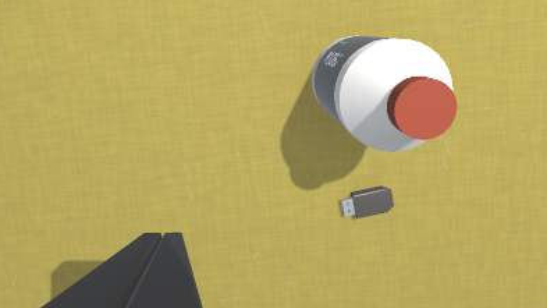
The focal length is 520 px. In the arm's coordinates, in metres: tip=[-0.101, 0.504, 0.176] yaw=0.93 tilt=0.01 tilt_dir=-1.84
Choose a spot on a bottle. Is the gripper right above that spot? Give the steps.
Bottle: at (384, 91)
Where the gripper would land: (207, 108)
Offset right in the image: about 0.098 m
Offset up in the image: about 0.029 m
Image right, in the arm's axes = (cos(yaw), sin(yaw)) = (cos(0.93), sin(0.93)) = (0.598, 0.802)
Image up, in the arm's axes = (-sin(yaw), cos(yaw)) = (-0.802, 0.598)
Move = offset right * image right + offset up * image up = 0.098 * (0.598, 0.802) + 0.029 * (-0.802, 0.598) = (0.035, 0.096) m
Goal = tip + move = (-0.101, 0.504) + (0.035, 0.096) = (-0.066, 0.600) m
Length of the move = sqrt(0.035^2 + 0.096^2) = 0.102 m
Lined up (within 0.02 m)? 0.102 >= 0.02, so no
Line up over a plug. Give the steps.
Plug: at (368, 202)
Where the gripper would land: (207, 108)
Offset right in the image: about 0.128 m
Offset up in the image: about -0.074 m
Image right, in the arm's axes = (cos(yaw), sin(yaw)) = (cos(0.93), sin(0.93)) = (0.598, 0.802)
Image up, in the arm's axes = (-sin(yaw), cos(yaw)) = (-0.802, 0.598)
Move = offset right * image right + offset up * image up = 0.128 * (0.598, 0.802) + (-0.074) * (-0.802, 0.598) = (0.136, 0.058) m
Goal = tip + move = (-0.101, 0.504) + (0.136, 0.058) = (0.035, 0.562) m
Length of the move = sqrt(0.136^2 + 0.058^2) = 0.148 m
Lined up before moving (within 0.02 m)? 0.148 >= 0.02, so no
